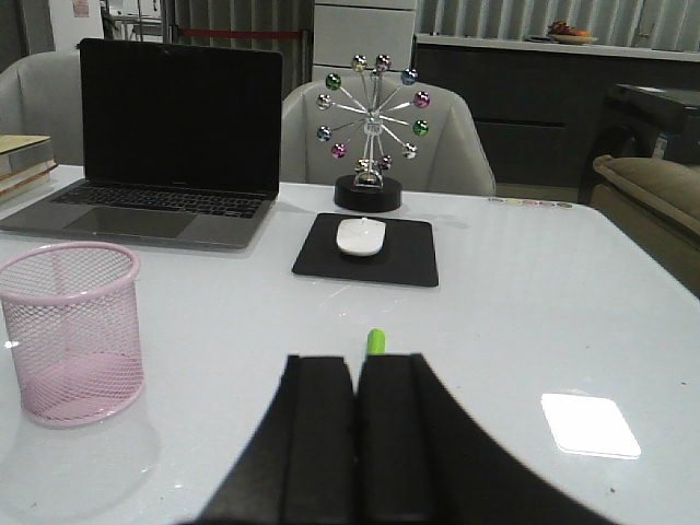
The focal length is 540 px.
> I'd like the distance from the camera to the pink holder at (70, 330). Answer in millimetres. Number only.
334
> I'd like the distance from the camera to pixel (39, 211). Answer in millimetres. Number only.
695
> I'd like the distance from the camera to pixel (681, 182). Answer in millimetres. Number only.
1341
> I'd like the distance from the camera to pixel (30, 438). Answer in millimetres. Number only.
351
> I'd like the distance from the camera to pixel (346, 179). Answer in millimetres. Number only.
840
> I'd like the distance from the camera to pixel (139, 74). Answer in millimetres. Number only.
790
